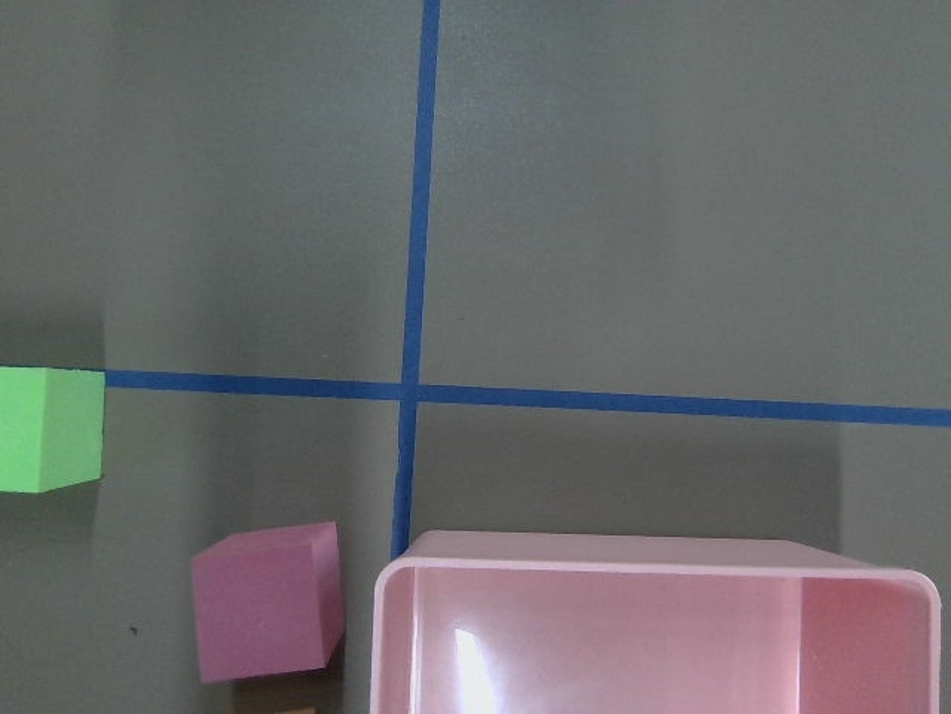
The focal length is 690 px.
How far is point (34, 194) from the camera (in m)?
0.400
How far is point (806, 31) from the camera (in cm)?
41.8
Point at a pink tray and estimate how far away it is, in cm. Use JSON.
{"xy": [497, 624], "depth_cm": 39.7}
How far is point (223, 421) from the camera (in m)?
0.399
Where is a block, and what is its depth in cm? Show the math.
Location: (265, 586)
Endpoints: (260, 531), (275, 673)
Size in pixels = √((275 − 260)² + (673 − 531)²) = 143 px
Real size ≈ 7.4 cm
Distance from the camera = focal length × real size ÷ size in pixels = 690 × 7.4 ÷ 143 = 35.7 cm
